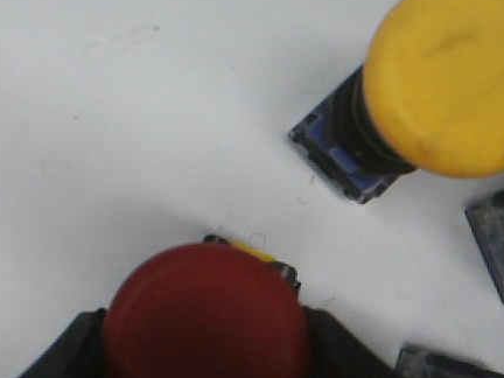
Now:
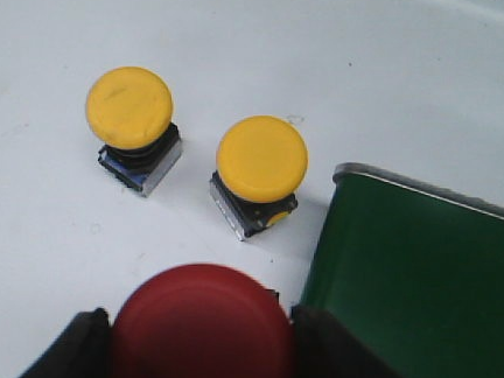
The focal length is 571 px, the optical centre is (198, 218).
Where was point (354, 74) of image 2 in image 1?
out of view
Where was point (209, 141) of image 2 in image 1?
hidden
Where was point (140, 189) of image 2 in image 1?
[361, 197]
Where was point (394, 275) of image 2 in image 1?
out of view
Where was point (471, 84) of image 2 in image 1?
out of view
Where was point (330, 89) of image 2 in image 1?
out of view
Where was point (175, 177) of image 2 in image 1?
[406, 171]
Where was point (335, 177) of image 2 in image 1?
out of view
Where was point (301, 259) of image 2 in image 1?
out of view
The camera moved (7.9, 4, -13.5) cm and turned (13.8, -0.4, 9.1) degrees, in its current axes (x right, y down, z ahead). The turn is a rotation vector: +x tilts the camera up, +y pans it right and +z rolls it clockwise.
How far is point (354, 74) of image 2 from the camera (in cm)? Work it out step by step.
In image 1: out of view, so can't triangulate
Estimated depth ≈ 33.0 cm
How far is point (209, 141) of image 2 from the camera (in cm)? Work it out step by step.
In image 1: hidden, so can't triangulate
Estimated depth ≈ 32.0 cm
